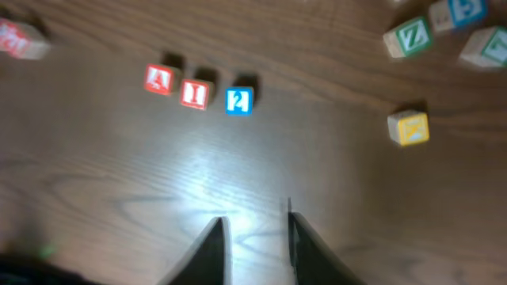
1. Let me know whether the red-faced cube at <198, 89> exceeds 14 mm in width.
Yes
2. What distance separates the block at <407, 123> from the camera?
283 mm or so.
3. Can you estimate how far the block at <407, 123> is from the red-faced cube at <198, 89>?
I get 238 mm.
